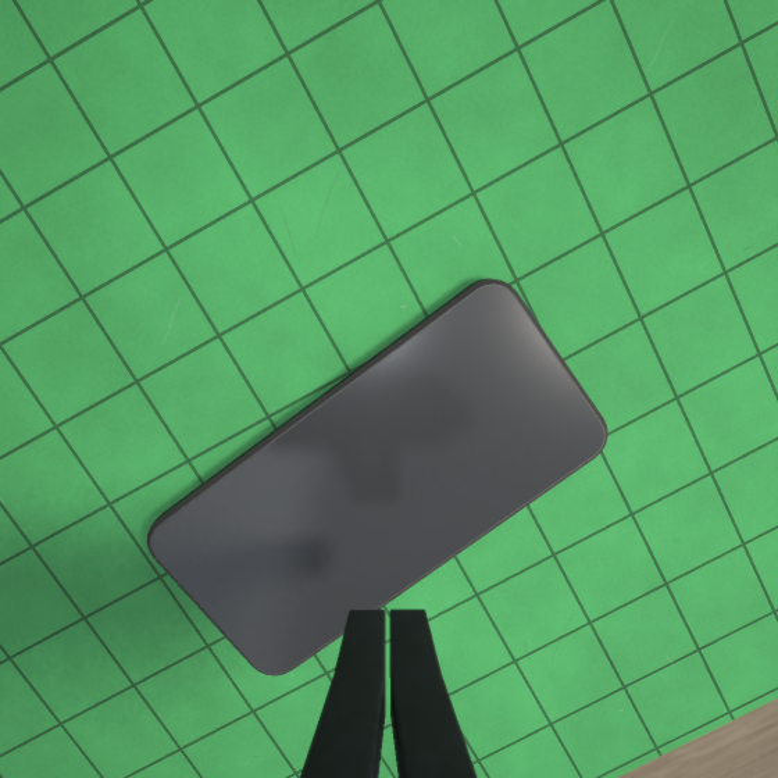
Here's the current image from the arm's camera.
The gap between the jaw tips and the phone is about 55mm.
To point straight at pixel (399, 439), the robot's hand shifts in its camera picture up.
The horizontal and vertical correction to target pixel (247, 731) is 51mm to the left and 78mm down.
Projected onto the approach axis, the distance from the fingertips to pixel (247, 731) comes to 55mm.
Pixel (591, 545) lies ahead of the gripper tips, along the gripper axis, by 61mm.
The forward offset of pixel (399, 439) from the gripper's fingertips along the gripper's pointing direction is 51mm.
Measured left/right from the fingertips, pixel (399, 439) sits 4mm to the right.
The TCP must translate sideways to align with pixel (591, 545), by 72mm to the right.
